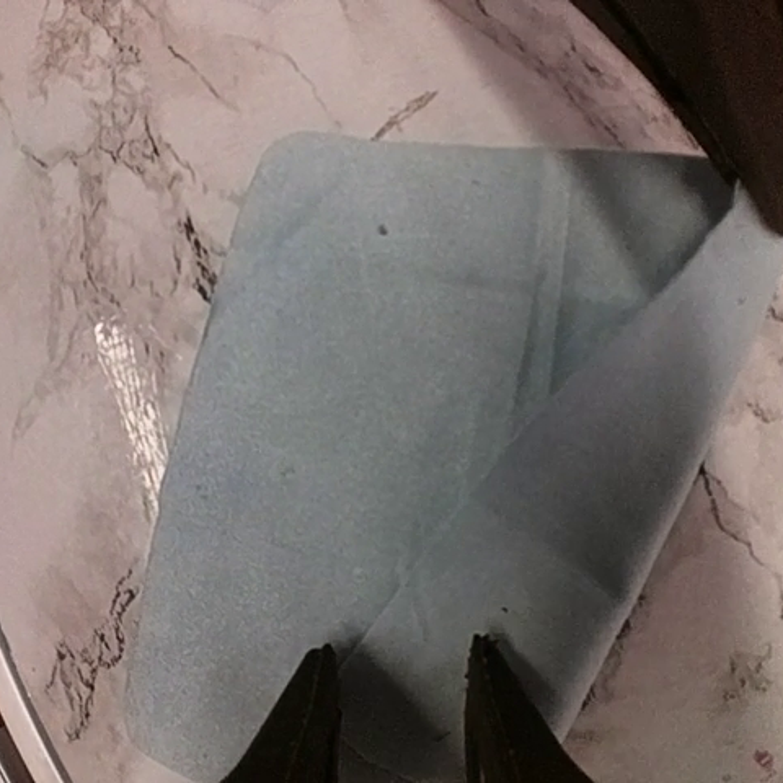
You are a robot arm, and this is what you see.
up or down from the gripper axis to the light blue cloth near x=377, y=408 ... up
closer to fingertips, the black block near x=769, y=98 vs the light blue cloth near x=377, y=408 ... the light blue cloth
